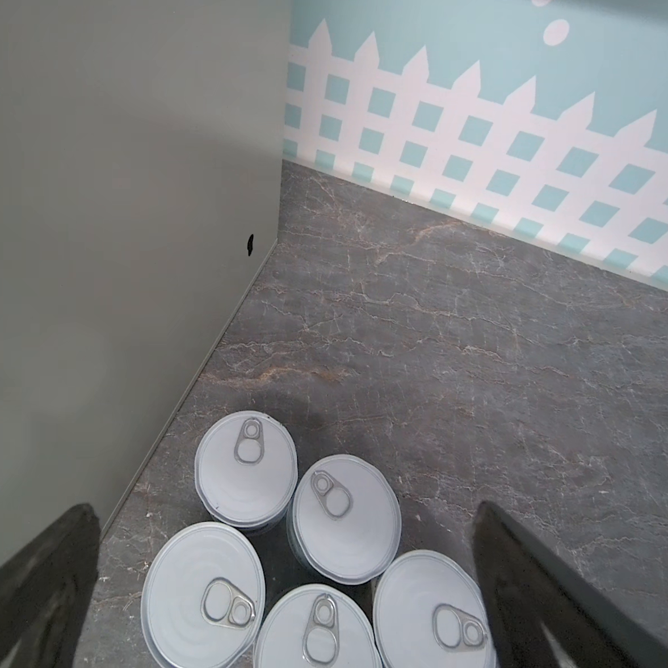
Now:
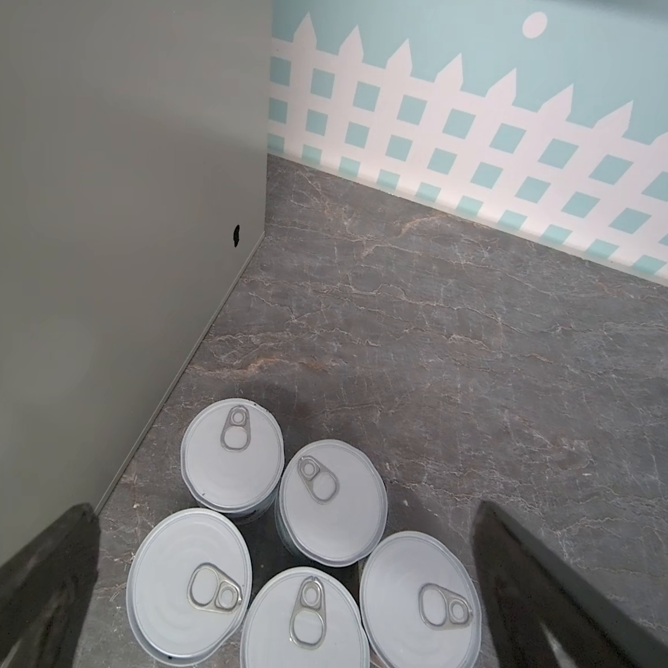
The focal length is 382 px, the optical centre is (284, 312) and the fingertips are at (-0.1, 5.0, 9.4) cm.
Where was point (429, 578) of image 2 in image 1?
[443, 598]
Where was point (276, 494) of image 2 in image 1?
[290, 509]
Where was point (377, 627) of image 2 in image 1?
[391, 649]
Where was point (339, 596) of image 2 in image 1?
[352, 615]
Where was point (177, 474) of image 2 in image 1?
[190, 484]
